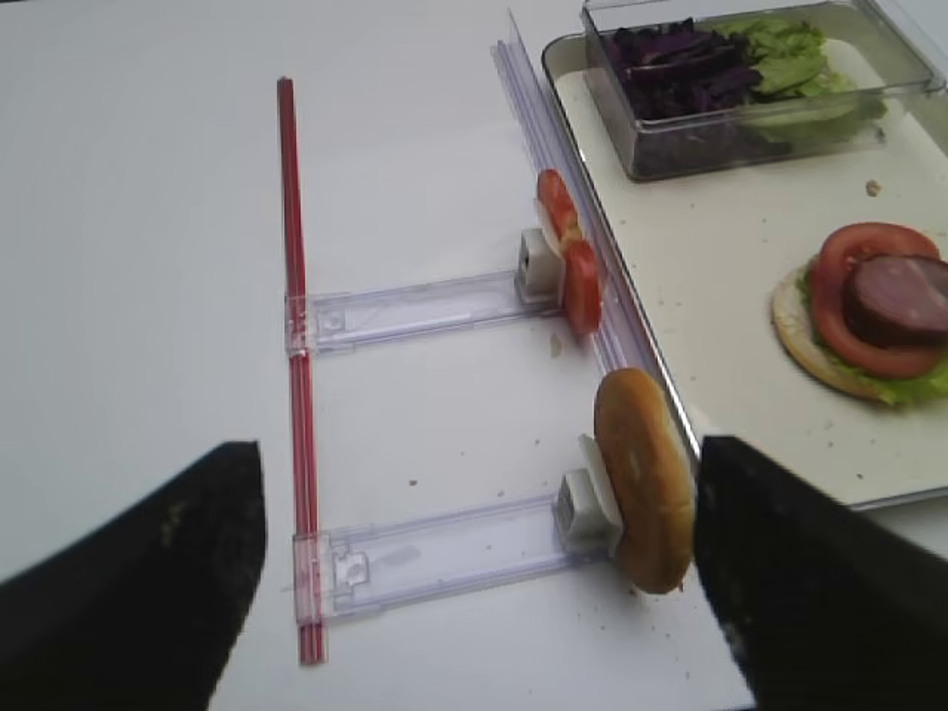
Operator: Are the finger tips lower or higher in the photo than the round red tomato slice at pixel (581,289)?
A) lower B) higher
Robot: A
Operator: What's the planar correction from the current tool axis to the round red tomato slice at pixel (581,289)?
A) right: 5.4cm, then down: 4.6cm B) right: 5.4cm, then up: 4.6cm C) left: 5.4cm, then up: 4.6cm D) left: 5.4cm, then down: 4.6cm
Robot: A
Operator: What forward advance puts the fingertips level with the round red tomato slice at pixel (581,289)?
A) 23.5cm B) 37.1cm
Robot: A
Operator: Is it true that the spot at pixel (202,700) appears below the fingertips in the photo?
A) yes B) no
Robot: A
